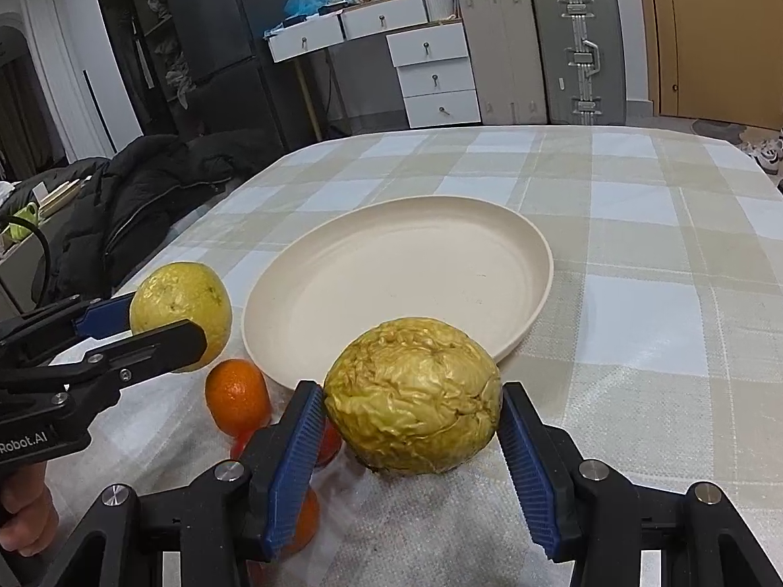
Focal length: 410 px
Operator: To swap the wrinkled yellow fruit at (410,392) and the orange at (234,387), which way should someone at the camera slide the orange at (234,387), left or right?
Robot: right
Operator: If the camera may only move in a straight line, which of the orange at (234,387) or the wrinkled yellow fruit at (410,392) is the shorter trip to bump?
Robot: the wrinkled yellow fruit
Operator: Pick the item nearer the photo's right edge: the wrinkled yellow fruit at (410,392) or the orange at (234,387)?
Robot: the wrinkled yellow fruit
